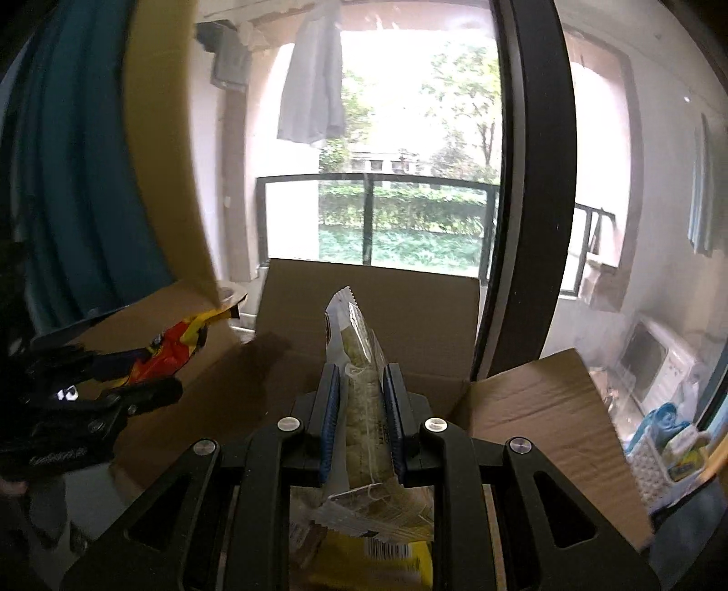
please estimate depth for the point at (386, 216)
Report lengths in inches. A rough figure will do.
64 inches.
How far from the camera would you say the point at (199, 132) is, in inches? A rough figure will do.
48 inches.
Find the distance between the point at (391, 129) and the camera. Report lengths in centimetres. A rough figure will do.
142 centimetres.
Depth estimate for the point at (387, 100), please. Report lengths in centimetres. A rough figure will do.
133 centimetres.
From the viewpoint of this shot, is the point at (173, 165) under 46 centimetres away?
Yes.
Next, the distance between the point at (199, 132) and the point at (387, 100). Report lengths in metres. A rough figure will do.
1.11 metres.
